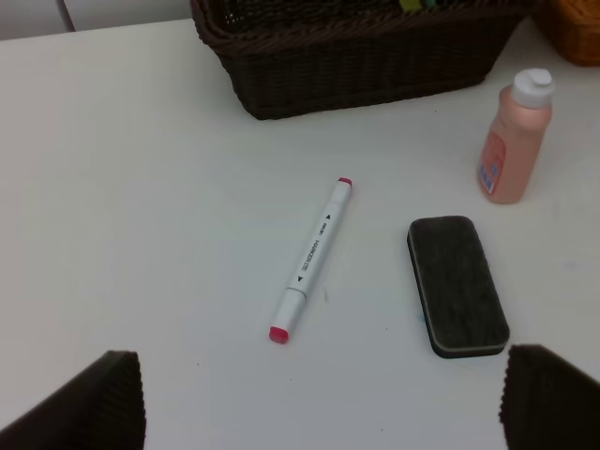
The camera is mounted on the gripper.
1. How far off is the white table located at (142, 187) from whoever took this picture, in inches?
20.0
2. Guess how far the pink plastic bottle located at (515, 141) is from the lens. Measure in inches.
16.9
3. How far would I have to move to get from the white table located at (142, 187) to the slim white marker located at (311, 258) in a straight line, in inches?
6.8
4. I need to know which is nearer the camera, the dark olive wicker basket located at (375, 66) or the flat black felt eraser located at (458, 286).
flat black felt eraser
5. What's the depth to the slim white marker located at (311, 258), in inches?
17.7
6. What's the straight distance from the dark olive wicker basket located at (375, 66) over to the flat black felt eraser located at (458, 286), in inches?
8.5
